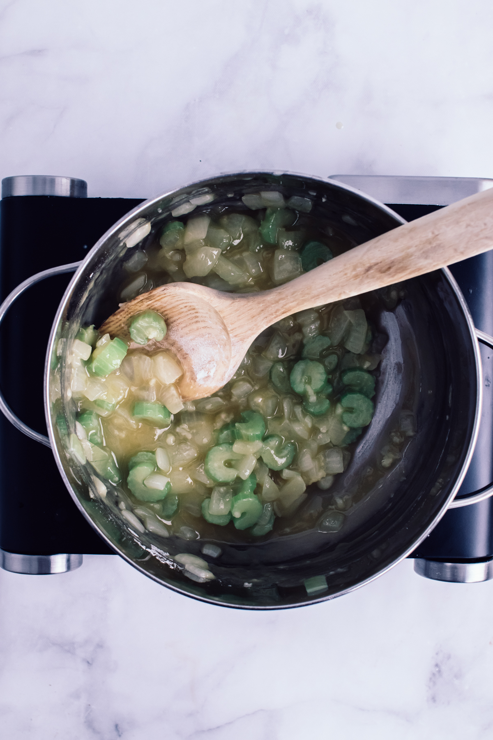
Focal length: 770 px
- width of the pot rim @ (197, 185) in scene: 20 centimeters
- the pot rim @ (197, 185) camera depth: 36 centimeters
